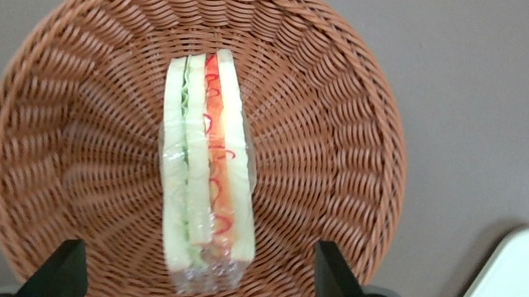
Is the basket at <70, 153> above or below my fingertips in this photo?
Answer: above
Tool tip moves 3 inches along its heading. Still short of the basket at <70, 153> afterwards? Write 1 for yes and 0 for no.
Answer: 1
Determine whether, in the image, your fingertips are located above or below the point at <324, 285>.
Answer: above
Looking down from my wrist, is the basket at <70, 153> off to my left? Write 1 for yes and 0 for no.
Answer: 1
